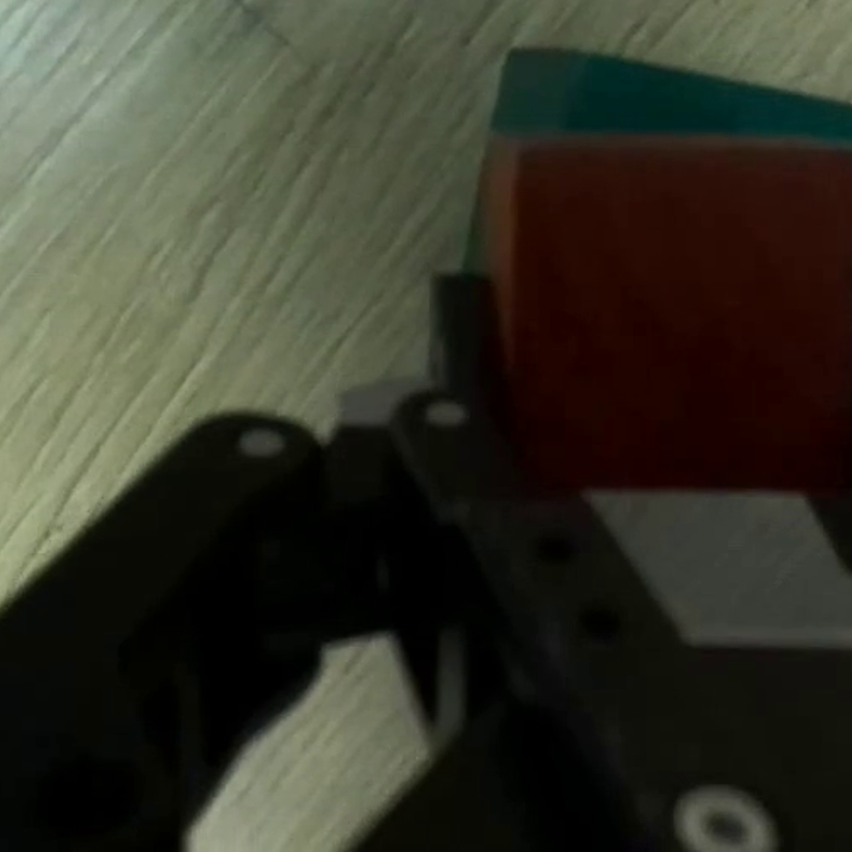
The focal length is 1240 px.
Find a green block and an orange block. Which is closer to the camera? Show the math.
Green block: at (700, 99), depth: about 19.4 cm
Orange block: at (684, 308), depth: about 14.2 cm
Comparison: 14.2 < 19.4
Closer: orange block
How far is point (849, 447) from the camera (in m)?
0.138
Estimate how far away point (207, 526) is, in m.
0.110
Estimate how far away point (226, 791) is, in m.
0.238
